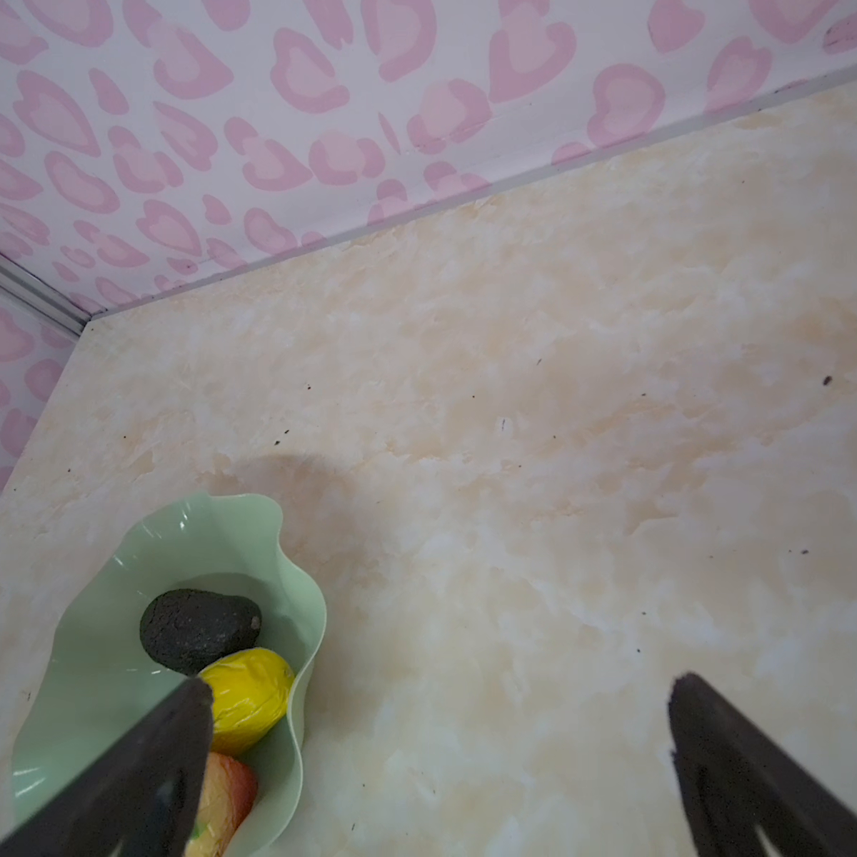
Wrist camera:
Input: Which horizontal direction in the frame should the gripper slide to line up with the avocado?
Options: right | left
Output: left
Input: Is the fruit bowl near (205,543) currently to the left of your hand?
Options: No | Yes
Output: Yes
